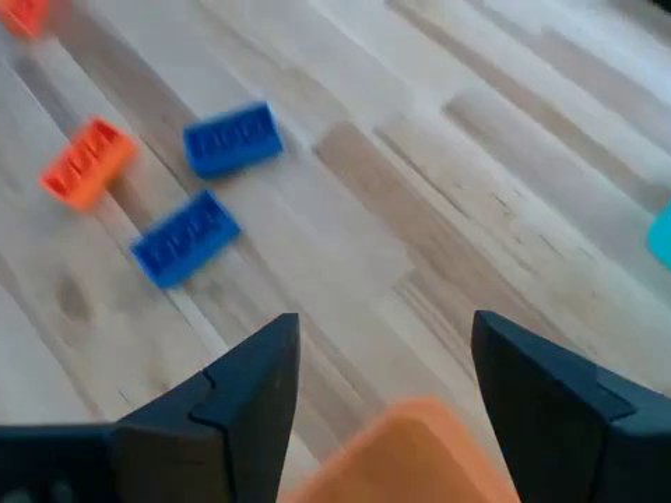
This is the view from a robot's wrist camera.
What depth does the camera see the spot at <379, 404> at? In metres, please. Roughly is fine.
~0.28 m
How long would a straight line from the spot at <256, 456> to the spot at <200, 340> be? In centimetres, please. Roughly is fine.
~24 cm
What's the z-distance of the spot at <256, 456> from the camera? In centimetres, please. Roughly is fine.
~7 cm
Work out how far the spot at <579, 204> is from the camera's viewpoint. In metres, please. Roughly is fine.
~0.30 m
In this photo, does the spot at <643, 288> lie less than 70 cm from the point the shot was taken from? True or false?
True
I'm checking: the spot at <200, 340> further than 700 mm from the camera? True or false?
False
